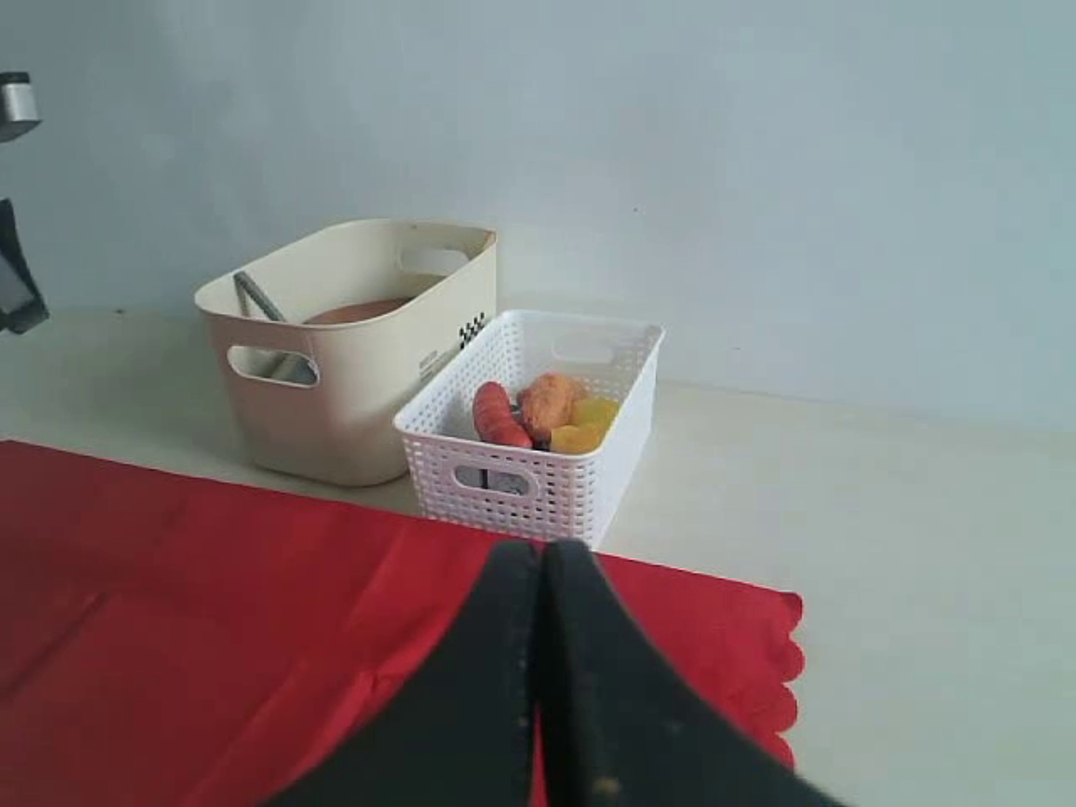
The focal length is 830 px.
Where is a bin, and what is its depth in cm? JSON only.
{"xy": [355, 406], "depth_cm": 60.3}
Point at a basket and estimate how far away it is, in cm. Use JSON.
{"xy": [538, 479], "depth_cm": 52.6}
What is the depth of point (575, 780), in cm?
6.8
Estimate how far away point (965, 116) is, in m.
0.589
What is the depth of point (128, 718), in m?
0.453
